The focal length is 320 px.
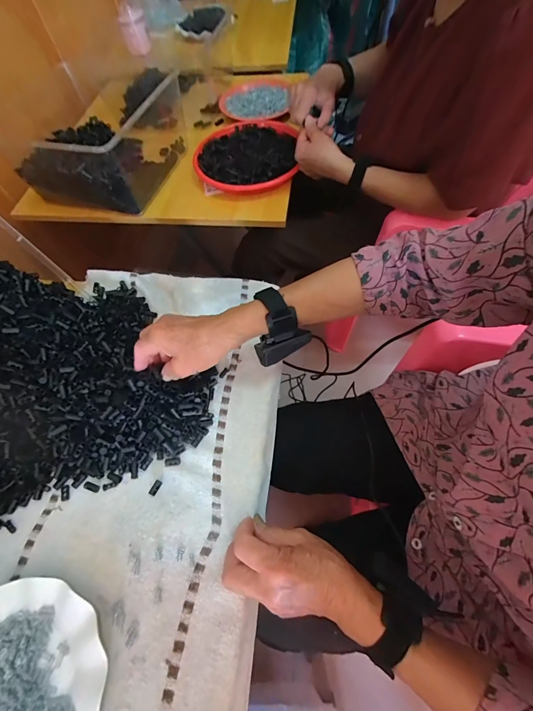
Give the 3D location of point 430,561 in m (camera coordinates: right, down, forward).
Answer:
(0.210, 0.264, 0.404)

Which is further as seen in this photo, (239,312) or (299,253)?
(299,253)

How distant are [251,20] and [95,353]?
5.007 ft

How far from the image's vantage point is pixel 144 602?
339mm

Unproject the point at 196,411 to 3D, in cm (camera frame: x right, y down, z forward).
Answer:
(-9.5, 7.6, 42.6)

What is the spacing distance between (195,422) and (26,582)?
23.9cm

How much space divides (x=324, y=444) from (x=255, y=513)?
6.54 inches

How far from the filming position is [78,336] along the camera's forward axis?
18.04 inches

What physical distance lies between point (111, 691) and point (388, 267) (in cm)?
50.8

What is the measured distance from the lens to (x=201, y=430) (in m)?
0.418

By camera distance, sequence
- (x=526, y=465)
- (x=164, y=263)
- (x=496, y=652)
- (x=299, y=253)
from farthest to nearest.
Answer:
(x=164, y=263) → (x=299, y=253) → (x=496, y=652) → (x=526, y=465)

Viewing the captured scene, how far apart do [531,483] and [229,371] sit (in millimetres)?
345

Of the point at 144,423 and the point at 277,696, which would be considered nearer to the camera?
the point at 144,423

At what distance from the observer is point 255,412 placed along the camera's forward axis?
1.425ft

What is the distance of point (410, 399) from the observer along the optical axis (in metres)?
0.489

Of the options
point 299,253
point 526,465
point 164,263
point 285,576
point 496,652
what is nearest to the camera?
point 526,465

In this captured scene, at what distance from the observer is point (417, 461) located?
43.3 centimetres

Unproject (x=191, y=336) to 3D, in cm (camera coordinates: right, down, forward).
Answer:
(-8.1, -2.0, 34.0)

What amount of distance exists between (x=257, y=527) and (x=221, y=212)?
57.7 centimetres

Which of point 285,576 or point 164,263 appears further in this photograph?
point 164,263

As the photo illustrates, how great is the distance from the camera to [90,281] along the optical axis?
0.550 metres

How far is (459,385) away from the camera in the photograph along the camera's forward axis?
1.478 ft

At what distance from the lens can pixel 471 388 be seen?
1.449 feet
